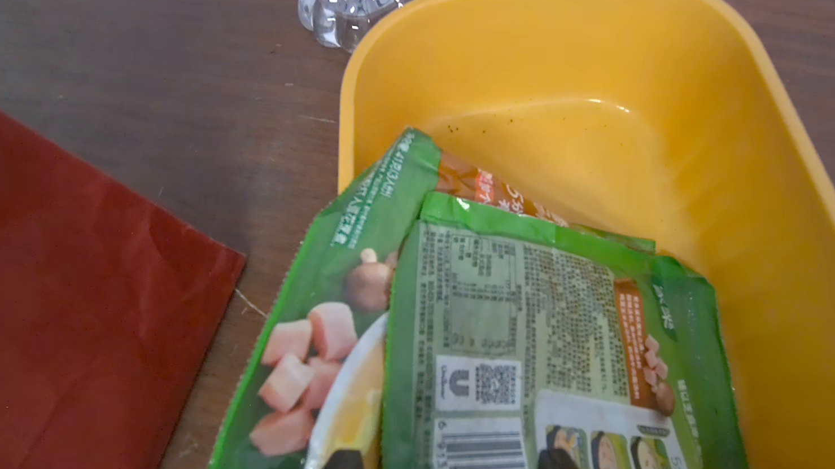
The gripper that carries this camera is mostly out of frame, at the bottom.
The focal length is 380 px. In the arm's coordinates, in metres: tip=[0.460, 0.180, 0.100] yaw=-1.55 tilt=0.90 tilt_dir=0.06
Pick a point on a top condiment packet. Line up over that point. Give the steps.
Top condiment packet: pixel (523, 313)
Where the gripper would land: (445, 448)
Error right in the picture ≈ 0.027 m
Error up in the picture ≈ 0.037 m
Picture right, in the arm's axes = (cos(yaw), sin(yaw)) = (cos(-1.55), sin(-1.55)) = (0.021, -1.000)
Picture up, in the arm's axes = (-sin(yaw), cos(yaw)) = (1.000, 0.021)
Move = error right × picture right + error up × picture up = 0.027 × (0.021, -1.000) + 0.037 × (1.000, 0.021) = (0.038, -0.026) m
Target = tip + move = (0.460, 0.180) + (0.038, -0.026) = (0.498, 0.154) m
Distance to move = √(0.038² + (-0.026)²) = 0.046 m
Lined up already (within 0.02 m)? 0.046 ≥ 0.02, so no
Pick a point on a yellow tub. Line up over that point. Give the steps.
Yellow tub: pixel (757, 184)
Where the gripper would land: (445, 448)
Error right in the picture ≈ 0.127 m
Error up in the picture ≈ 0.090 m
Picture right, in the arm's axes = (cos(yaw), sin(yaw)) = (cos(-1.55), sin(-1.55)) = (0.021, -1.000)
Picture up, in the arm's axes = (-sin(yaw), cos(yaw)) = (1.000, 0.021)
Move = error right × picture right + error up × picture up = 0.127 × (0.021, -1.000) + 0.090 × (1.000, 0.021) = (0.093, -0.125) m
Target = tip + move = (0.460, 0.180) + (0.093, -0.125) = (0.553, 0.055) m
Distance to move = √(0.093² + (-0.125)²) = 0.156 m
Lined up already (within 0.02 m)? 0.156 ≥ 0.02, so no
